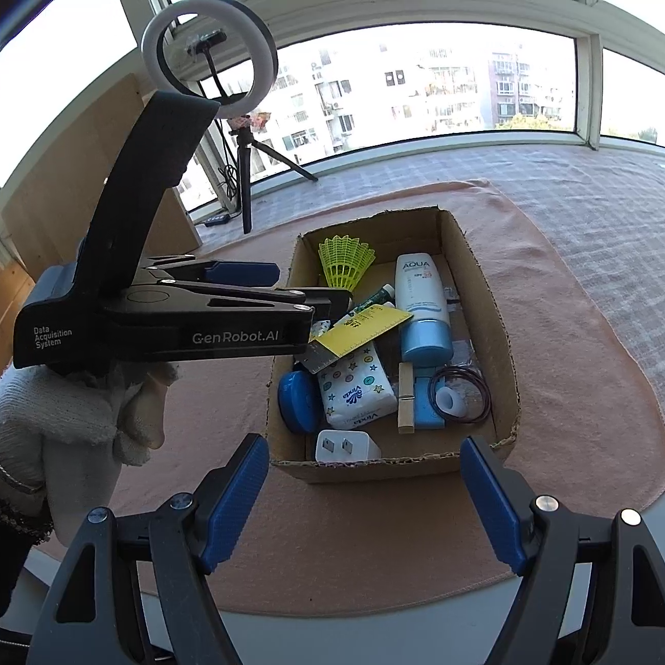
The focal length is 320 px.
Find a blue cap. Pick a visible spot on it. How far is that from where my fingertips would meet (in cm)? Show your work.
Where the fingertips would meet: pixel (365, 442), depth ≈ 12.9 cm
Blue cap: pixel (427, 338), depth ≈ 24.8 cm
Forward = object depth - fingertip depth = 24.8 - 12.9 = 11.9 cm
Right of the fingertips ≈ 5.1 cm
Down from the fingertips ≈ -5.0 cm
Distance = √(forward² + right² + down²) = √(11.9² + 5.1² + (-5.0)²) = 13.9 cm
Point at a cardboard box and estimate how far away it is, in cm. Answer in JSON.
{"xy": [433, 231], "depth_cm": 33.5}
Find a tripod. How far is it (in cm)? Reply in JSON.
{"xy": [246, 141], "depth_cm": 44.3}
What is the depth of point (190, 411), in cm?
31.3
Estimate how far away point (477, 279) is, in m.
0.252
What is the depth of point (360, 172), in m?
0.563
